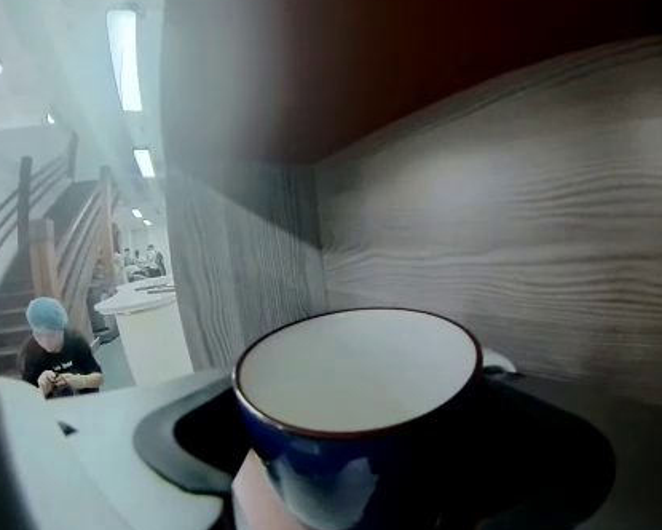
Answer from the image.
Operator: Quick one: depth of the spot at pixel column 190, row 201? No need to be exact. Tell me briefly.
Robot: Estimated at 177 mm.
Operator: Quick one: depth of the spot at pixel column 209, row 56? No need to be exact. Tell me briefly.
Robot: Estimated at 75 mm.
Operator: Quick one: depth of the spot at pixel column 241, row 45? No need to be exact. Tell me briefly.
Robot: Estimated at 72 mm.
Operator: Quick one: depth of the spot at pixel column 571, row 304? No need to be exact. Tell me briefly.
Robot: Estimated at 81 mm.
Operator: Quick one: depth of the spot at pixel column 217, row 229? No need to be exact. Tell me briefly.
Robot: Estimated at 191 mm.
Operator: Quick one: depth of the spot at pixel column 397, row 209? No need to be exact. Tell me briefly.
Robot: Estimated at 160 mm.
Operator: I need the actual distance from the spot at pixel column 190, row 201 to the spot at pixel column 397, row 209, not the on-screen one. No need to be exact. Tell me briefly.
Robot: Straight line: 161 mm.
